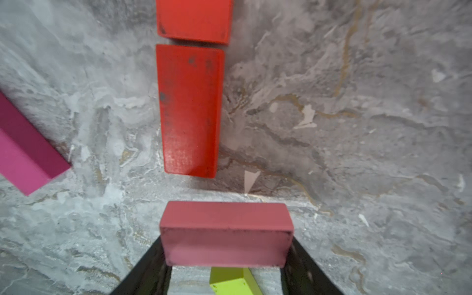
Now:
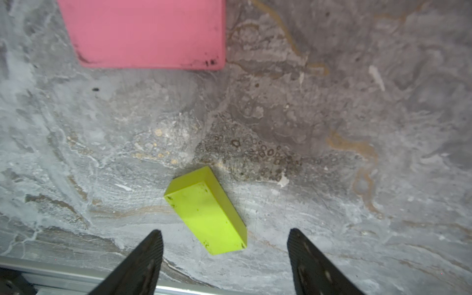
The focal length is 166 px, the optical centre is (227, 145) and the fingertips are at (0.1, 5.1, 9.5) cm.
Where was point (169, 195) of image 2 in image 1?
[214, 284]
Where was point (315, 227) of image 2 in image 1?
out of view
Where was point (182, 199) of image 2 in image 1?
[223, 286]
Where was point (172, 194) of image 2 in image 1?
[216, 283]
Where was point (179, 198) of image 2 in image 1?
[221, 286]
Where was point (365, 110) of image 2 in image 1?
[356, 235]
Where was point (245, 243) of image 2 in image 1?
out of view
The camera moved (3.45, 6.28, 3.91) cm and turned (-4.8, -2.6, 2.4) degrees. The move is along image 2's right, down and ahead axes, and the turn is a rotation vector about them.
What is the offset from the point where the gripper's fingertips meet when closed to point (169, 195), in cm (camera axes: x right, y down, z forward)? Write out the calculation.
Match in image 1: (214, 284)
Lens distortion: small, but non-square pixels can throw off triangulation
Depth ≈ 9.9 cm
Right of the camera ≈ -3.5 cm
Down from the camera ≈ 2.8 cm
From the fingertips = (right, down, depth) - fingertips = (-3.5, 2.8, 9.9) - (0.1, 5.1, 9.5) = (-3.6, -2.3, 0.4) cm
Would closing now pinch that exact spot? no
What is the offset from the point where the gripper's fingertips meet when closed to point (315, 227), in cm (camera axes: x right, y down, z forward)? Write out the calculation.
Match in image 1: out of view, so can't triangulate
Depth ≈ 12.0 cm
Right of the camera ≈ 6.4 cm
Down from the camera ≈ 5.5 cm
From the fingertips = (right, down, depth) - fingertips = (6.4, 5.5, 12.0) - (0.1, 5.1, 9.5) = (6.3, 0.4, 2.5) cm
Would closing now pinch that exact spot? no
